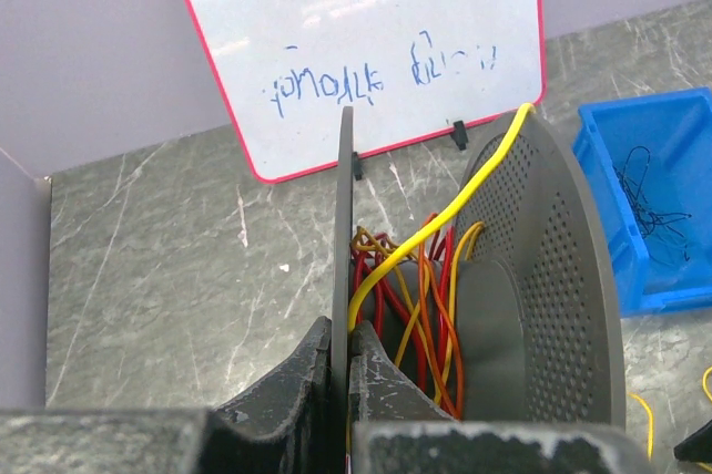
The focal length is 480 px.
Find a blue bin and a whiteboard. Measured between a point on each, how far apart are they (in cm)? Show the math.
Blue bin: at (697, 233), depth ~ 58.8 cm
Whiteboard: at (433, 63), depth ~ 61.8 cm
Difference across the image ~ 39.2 cm
Depth difference = 61.8 - 58.8 = 3.0 cm
Total distance = sqrt(difference across the image**2 + depth difference**2) = sqrt(39.2**2 + 3.0**2) = 39.3 cm
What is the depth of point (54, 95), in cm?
64.1
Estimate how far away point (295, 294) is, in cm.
61.4
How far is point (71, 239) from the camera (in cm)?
68.1
